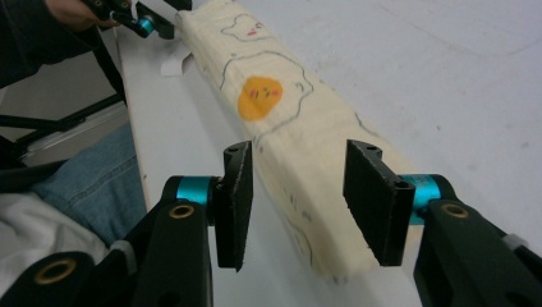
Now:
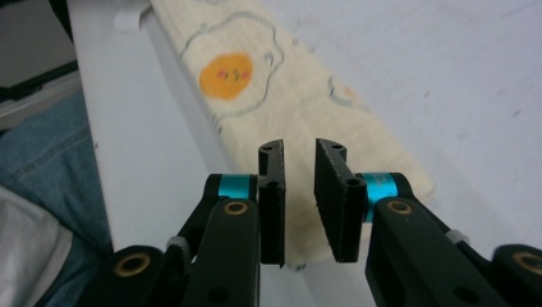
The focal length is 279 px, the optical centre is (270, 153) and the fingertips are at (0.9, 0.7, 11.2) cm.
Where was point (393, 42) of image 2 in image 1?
[406, 81]
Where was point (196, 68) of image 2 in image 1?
[233, 97]
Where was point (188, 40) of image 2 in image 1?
[223, 71]
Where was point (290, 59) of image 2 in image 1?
[319, 91]
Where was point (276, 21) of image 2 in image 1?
[301, 63]
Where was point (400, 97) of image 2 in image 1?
[415, 131]
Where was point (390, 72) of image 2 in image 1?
[405, 108]
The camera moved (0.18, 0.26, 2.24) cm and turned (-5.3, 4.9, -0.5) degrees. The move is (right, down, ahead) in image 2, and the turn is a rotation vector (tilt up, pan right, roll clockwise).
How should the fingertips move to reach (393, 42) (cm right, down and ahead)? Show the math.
In image 1: (406, 81)
Lens distortion: small
With the camera's turn undone = (406, 81) rotated by (5.3, -4.9, 0.5) degrees = (382, 57)
Disparity in y = 57 - 42 = 15 px
Pixels from centre = 57 - 153 = -96 px
Depth = (focal length * move down - pixels from centre * move ahead) / disparity = (279 * 0.26 - (-96) * 2.24) / 15 = (72.54 - (-215.04)) / 15 = 287.58 / 15 = 19.2 cm
Right of the camera = (x - centre x) * depth / focal length = (393 - 270) * 19.2 / 279 = 8.5 cm
Down from the camera = (y - centre y) * depth / focal length = (42 - 153) * 19.2 / 279 = -7.6 cm
Offset = (right, down, depth) - fingertips = (8.5, -7.6, 19.2) - (0.9, 0.7, 11.2) = (7.6, -8.3, 8.0) cm
Between the fingers? no
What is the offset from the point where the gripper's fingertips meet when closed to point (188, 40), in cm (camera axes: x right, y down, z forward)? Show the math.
In image 1: (223, 71)
Lens distortion: too large to triangulate
Estimated depth: about 20.8 cm
Right of the camera = (x - centre x) * depth / focal length = (188 - 270) * 20.8 / 279 = -6.1 cm
Down from the camera = (y - centre y) * depth / focal length = (40 - 153) * 20.8 / 279 = -8.4 cm
Offset = (right, down, depth) - fingertips = (-6.1, -8.4, 20.8) - (0.9, 0.7, 11.2) = (-7.0, -9.1, 9.6) cm
Between the fingers? no
